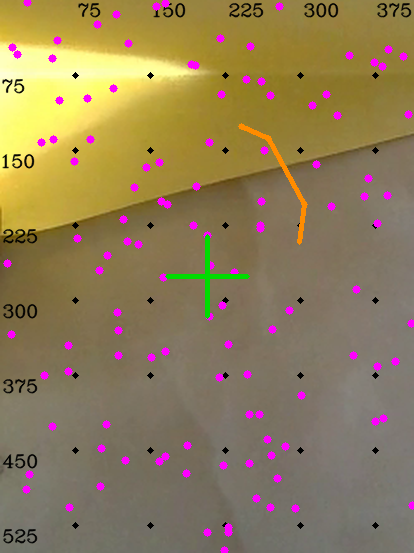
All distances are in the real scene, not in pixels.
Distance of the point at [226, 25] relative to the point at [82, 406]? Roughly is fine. 0.05 metres
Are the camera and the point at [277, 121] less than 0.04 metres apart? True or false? False
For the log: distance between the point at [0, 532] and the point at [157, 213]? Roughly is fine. 0.04 metres
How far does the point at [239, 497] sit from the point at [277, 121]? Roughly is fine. 0.05 metres
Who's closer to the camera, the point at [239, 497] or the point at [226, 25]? The point at [239, 497]
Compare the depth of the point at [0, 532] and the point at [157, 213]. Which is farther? The point at [157, 213]
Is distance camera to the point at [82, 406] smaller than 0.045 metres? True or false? False
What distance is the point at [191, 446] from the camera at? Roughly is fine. 0.07 metres
